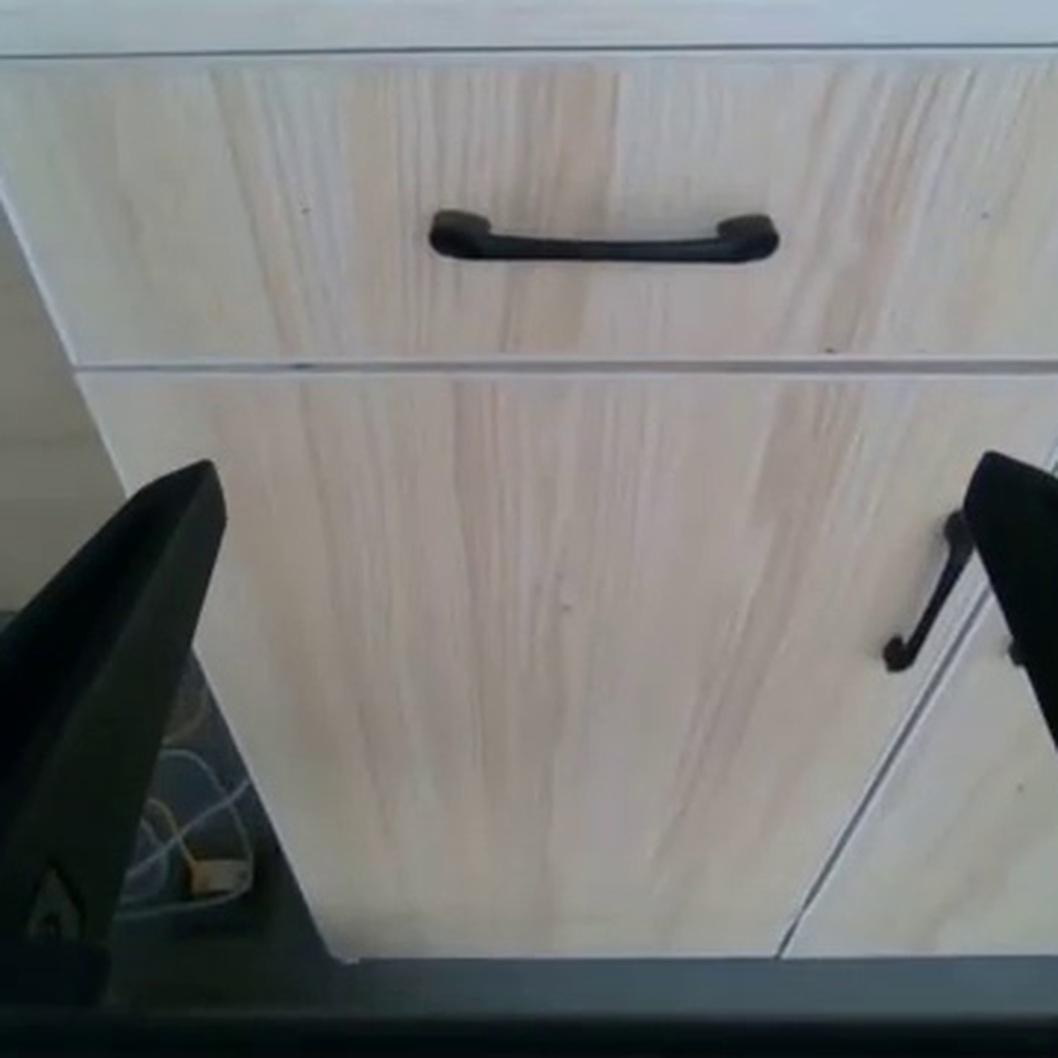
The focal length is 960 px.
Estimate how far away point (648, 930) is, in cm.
100.8
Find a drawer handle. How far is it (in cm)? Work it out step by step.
Position in the image: (606, 239)
Edges: (430, 234), (780, 241)
Size in the image = √((780 - 430)² + (241 - 234)²) = 350 px
True size ≈ 13.1 cm
Depth = focal length · true size / size in the image = 960 · 13.1 / 350 = 35.9 cm
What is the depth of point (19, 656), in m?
0.09
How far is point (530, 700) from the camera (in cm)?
63.6
